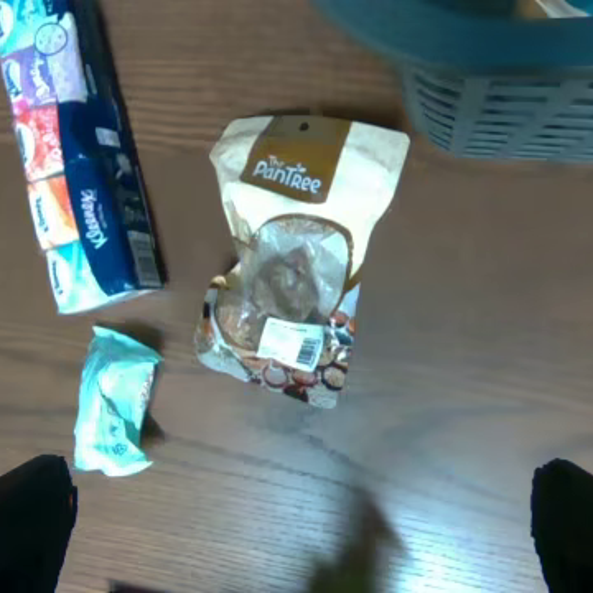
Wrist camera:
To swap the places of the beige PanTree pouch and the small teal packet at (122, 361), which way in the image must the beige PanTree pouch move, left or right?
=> left
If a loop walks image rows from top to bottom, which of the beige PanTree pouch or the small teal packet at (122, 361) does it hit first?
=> the beige PanTree pouch
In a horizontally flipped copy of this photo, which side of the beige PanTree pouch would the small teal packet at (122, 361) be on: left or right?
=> right
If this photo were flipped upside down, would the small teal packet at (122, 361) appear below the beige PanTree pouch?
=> no
